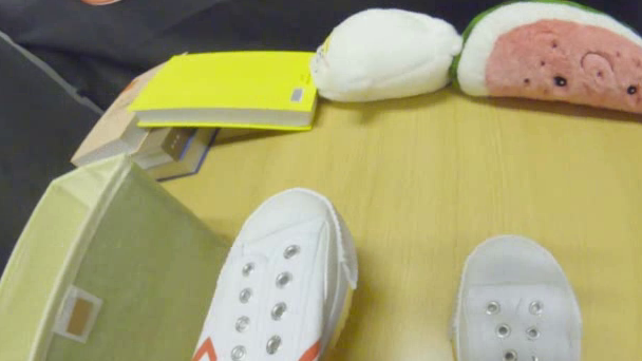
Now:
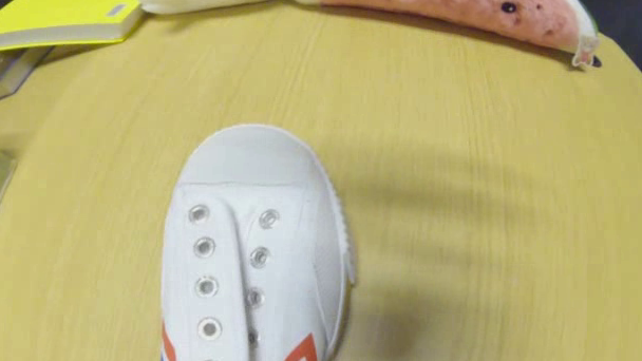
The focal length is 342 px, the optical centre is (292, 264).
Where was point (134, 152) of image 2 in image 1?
[386, 241]
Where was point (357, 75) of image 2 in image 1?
[538, 171]
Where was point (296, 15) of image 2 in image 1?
[471, 108]
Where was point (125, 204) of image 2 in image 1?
[394, 286]
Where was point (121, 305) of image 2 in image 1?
out of view
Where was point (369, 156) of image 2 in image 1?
[566, 242]
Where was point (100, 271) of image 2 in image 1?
[383, 341]
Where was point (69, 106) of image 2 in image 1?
[281, 190]
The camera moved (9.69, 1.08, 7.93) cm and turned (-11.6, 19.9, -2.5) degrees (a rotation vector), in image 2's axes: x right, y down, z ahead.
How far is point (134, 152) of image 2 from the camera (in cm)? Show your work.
In image 1: (386, 241)
Lens distortion: too large to triangulate
Estimated depth: about 21.7 cm
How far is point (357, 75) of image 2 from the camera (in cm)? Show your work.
In image 1: (538, 171)
Lens distortion: too large to triangulate
Estimated depth: about 21.0 cm
